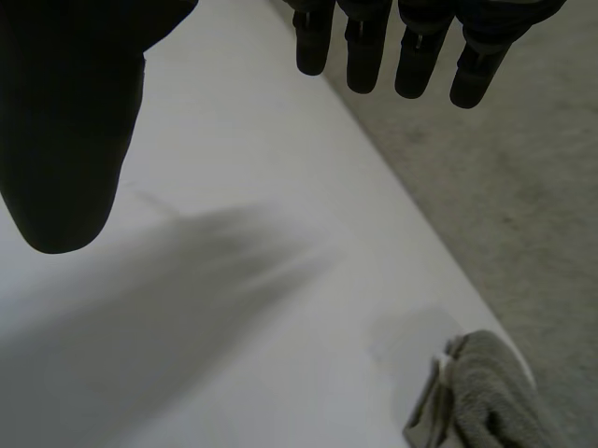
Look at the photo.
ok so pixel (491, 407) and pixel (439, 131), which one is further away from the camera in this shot Farther: pixel (439, 131)
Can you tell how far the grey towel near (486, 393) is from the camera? It's roughly 26.7 cm from the lens.
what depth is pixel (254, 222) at Its depth is about 31.1 cm.
